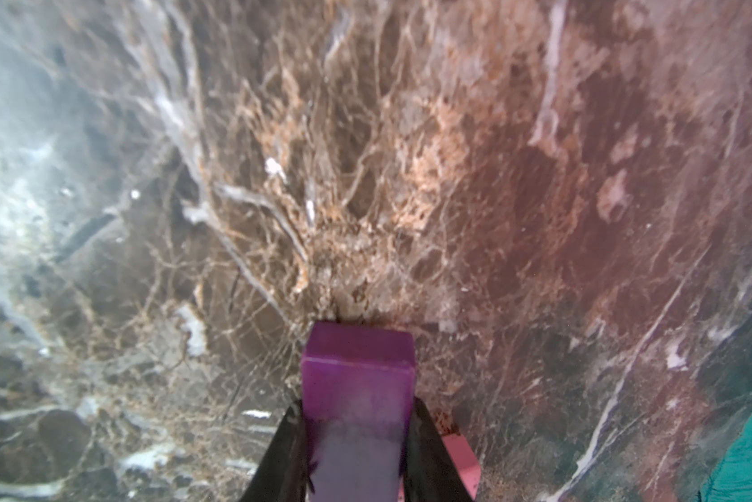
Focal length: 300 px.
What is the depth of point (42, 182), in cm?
6.1
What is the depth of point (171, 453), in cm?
9.5
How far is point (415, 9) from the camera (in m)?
0.064
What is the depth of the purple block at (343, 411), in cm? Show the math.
Actual size ~ 2.8 cm
Edges: (303, 411), (410, 411)
Size in pixels = 410 - 303 = 107 px
Distance = focal length * actual size / size in pixels = 300 * 2.8 / 107 = 7.9 cm
